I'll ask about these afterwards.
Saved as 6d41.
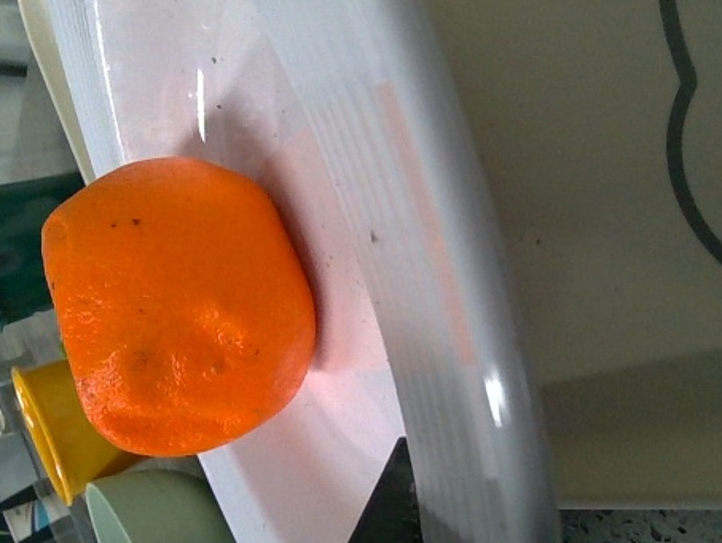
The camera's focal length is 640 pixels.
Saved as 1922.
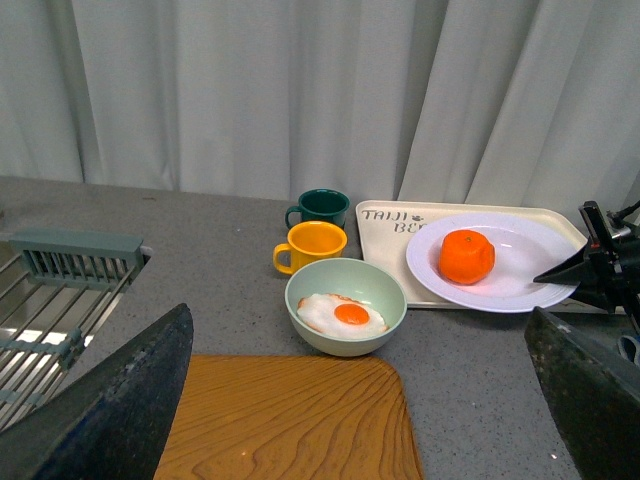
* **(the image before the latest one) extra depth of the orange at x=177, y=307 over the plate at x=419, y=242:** 8 cm
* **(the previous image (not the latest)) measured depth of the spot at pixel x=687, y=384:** 8 cm
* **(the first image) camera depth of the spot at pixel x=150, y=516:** 28 cm
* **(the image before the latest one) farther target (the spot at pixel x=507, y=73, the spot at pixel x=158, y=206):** The spot at pixel x=158, y=206
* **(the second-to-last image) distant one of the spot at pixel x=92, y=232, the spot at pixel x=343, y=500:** The spot at pixel x=343, y=500
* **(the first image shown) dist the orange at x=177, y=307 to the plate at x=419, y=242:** 9 cm
